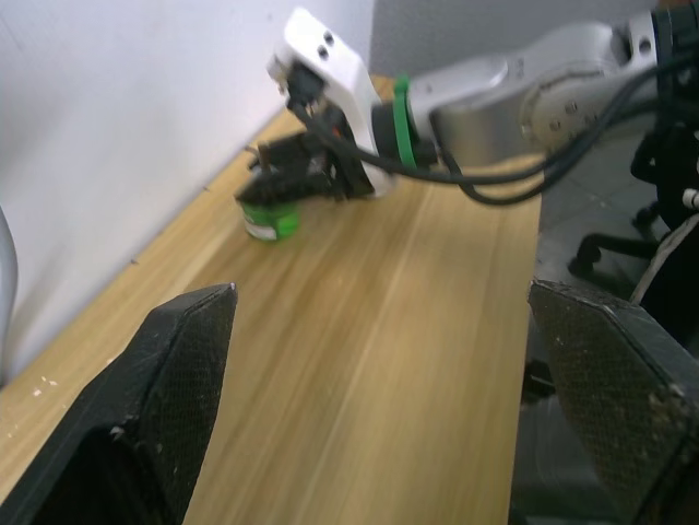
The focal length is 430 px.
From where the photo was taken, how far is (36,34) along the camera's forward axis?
0.22m

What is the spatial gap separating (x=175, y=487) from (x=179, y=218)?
336mm

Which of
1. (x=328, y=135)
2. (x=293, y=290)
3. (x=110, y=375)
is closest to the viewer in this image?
(x=110, y=375)

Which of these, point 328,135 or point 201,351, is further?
point 328,135

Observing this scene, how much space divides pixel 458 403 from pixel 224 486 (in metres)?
0.14

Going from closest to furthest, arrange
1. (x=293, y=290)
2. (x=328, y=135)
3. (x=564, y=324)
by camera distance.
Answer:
(x=564, y=324) → (x=328, y=135) → (x=293, y=290)

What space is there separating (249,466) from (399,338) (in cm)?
12.4

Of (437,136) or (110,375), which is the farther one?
(437,136)

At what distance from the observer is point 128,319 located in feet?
0.98

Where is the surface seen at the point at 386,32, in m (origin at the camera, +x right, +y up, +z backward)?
(0.060, 0.370, -0.693)

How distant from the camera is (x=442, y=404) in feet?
0.87

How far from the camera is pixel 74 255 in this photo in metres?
0.28

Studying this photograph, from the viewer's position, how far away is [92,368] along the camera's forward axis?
27.3 cm

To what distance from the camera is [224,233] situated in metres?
0.36

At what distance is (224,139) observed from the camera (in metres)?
0.41

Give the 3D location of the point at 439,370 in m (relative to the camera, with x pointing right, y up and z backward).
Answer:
(0.059, -0.071, -0.282)

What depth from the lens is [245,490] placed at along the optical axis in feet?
0.76

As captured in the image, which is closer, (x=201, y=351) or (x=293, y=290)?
(x=201, y=351)

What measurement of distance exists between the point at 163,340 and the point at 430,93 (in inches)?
9.18

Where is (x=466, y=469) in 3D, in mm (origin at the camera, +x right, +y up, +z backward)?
(66, -117, -240)

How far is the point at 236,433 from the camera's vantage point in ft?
0.82

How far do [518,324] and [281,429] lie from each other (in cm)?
17.9

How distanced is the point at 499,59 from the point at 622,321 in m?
0.23
